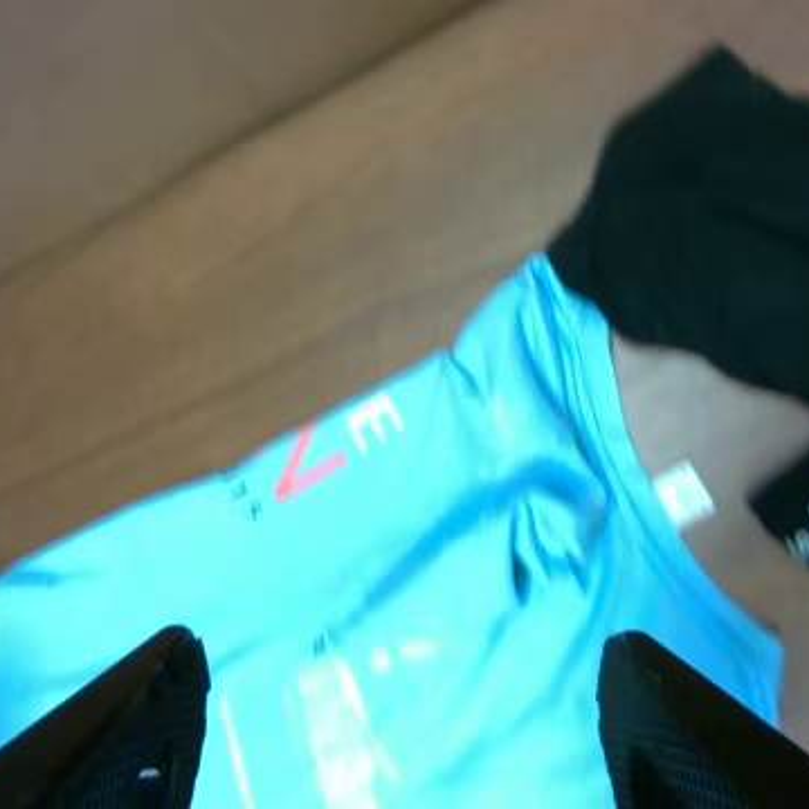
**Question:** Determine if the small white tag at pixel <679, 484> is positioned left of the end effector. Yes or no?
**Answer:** No

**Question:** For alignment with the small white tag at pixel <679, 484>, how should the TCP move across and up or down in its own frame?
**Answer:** 15.2 centimeters to the right and 13.6 centimeters down

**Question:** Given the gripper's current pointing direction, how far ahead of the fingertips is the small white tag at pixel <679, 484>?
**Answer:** 27.4 centimeters

